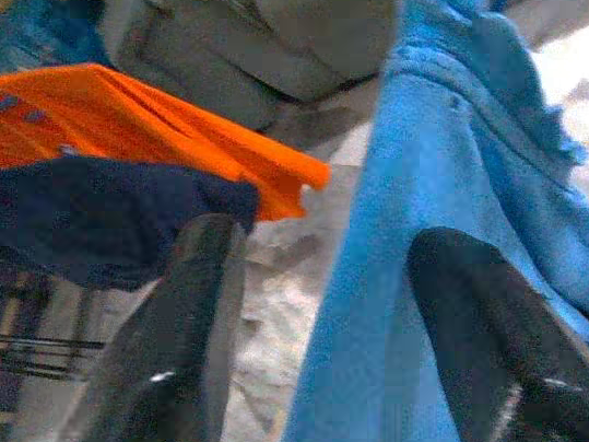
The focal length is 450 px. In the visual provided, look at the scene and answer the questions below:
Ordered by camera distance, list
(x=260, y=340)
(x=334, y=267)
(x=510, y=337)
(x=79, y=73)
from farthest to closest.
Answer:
(x=260, y=340) → (x=79, y=73) → (x=334, y=267) → (x=510, y=337)

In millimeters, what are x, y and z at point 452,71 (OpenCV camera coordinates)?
(41, -38, 112)

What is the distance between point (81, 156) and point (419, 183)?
53.9cm

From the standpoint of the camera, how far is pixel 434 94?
0.11 m

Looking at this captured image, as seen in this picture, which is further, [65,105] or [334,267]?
[65,105]

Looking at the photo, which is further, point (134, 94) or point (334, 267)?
point (134, 94)

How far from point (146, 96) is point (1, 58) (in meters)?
0.66

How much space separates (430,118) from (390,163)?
17 millimetres

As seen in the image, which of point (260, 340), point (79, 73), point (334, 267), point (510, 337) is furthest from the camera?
point (260, 340)

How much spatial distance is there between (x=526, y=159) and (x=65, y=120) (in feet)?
2.26

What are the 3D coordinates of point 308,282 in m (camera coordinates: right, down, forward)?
(0.033, 0.144, 1.035)

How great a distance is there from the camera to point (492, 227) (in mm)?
129

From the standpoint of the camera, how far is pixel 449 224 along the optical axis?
10.7cm

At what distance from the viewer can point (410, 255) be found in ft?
0.32

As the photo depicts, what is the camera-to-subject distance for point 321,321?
0.09 m

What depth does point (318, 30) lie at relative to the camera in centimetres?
91.5

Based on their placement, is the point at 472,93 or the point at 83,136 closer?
the point at 472,93

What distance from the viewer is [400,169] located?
0.10m

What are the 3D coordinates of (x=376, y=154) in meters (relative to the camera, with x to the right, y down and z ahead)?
(0.019, -0.016, 0.103)

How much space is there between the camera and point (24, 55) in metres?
1.02

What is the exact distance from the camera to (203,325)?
0.202 feet

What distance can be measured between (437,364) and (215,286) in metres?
0.04

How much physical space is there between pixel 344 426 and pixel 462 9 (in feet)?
0.34
